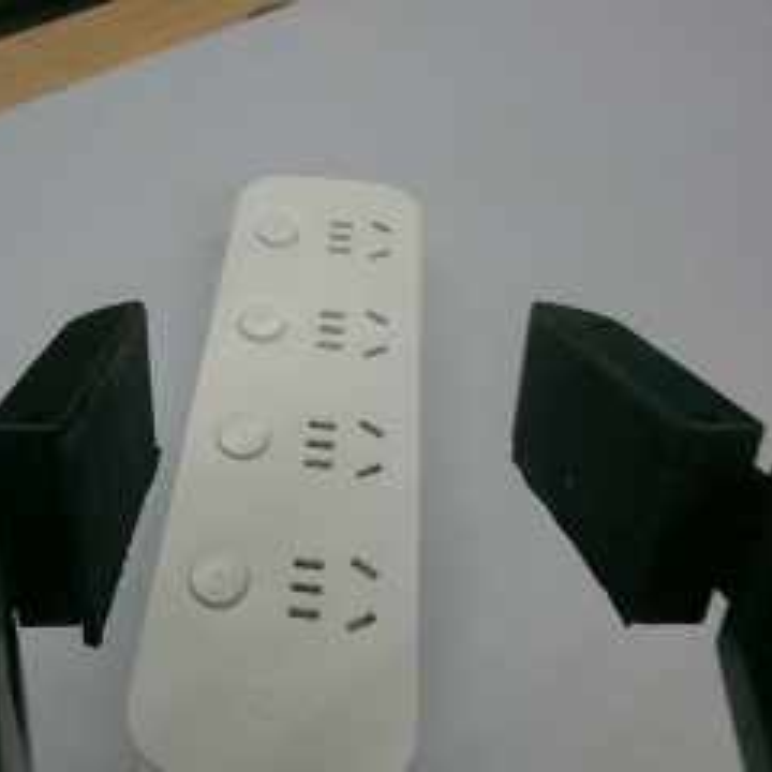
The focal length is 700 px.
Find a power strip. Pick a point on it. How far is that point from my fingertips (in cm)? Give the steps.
Where the fingertips would meet: pixel (317, 356), depth ≈ 10.8 cm
Power strip: pixel (275, 686), depth ≈ 16.4 cm
Ahead = object depth - fingertip depth = 16.4 - 10.8 = 5.6 cm
Right of the fingertips ≈ -0.7 cm
Down from the fingertips ≈ 7.5 cm
Straight-line distance = √(ahead² + right² + down²) = √(5.6² + (-0.7)² + 7.5²) = 9.4 cm
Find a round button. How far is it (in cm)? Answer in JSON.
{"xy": [217, 570], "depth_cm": 17.8}
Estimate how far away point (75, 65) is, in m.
0.396
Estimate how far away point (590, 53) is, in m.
0.375
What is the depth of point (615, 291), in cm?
27.7
